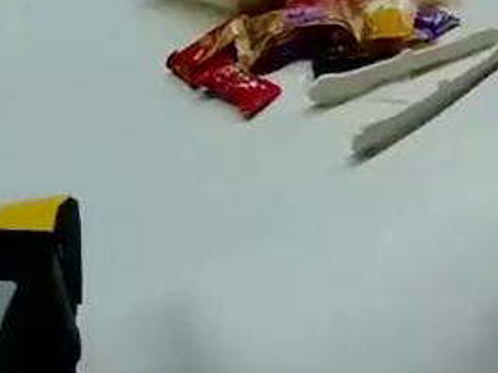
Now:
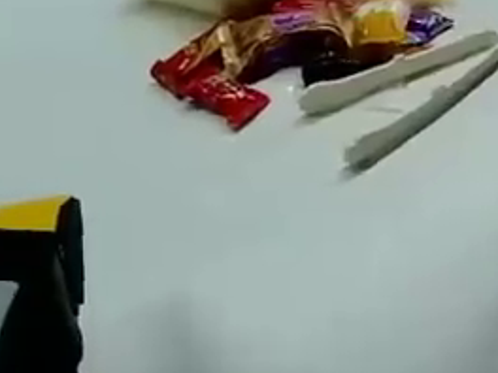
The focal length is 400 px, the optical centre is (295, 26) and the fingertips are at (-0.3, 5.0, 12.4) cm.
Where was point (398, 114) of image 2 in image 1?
[403, 105]
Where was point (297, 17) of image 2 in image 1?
[308, 12]
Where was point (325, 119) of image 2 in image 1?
[333, 109]
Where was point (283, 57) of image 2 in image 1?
[294, 50]
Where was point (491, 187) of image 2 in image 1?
[493, 186]
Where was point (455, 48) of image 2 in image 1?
[460, 45]
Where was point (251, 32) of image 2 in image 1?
[264, 26]
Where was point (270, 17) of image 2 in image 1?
[282, 12]
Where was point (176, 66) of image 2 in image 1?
[191, 57]
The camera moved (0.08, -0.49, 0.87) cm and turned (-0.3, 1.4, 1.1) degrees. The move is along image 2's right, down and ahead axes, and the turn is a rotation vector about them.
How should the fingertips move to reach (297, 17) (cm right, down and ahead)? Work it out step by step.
Same point in image 1: (308, 12)
Lens distortion: small
Without the rotation = (308, 12) rotated by (0.3, -1.4, -1.1) degrees = (298, 10)
Parallax in y = 10 - 17 = -7 px, too small to triangulate
Depth by eye ≈ 25.3 cm
Right of the camera = (x - centre x) · depth / focal length = (297 - 295) · 25.3 / 400 = 0.1 cm
Down from the camera = (y - centre y) · depth / focal length = (17 - 26) · 25.3 / 400 = -0.6 cm
From the fingertips = (right, down, depth) - fingertips = (0.1, -0.6, 25.3) - (-0.3, 5.0, 12.4) = (0.4, -5.6, 12.9) cm
Between the fingers? no
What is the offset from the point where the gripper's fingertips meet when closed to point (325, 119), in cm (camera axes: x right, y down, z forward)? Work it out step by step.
Same point in image 1: (333, 109)
Lens distortion: small
Without the rotation = (333, 109) rotated by (0.3, -1.4, -1.1) degrees = (325, 106)
Parallax in y = 106 - 119 = -13 px
Pixels from centre = 106 - 26 = 80 px
Depth = (focal length · move down - pixels from centre · move ahead) / parallax = (400 · (-0.49) - 80 · 0.87) / (-13) = (-196 - 69.6) / (-13) = -265.6 / (-13) = 20.4 cm
Right of the camera = (x - centre x) · depth / focal length = (325 - 295) · 20.4 / 400 = 1.5 cm
Down from the camera = (y - centre y) · depth / focal length = (119 - 26) · 20.4 / 400 = 4.7 cm
From the fingertips = (right, down, depth) - fingertips = (1.5, 4.7, 20.4) - (-0.3, 5.0, 12.4) = (1.8, -0.3, 8.0) cm
Between the fingers? no
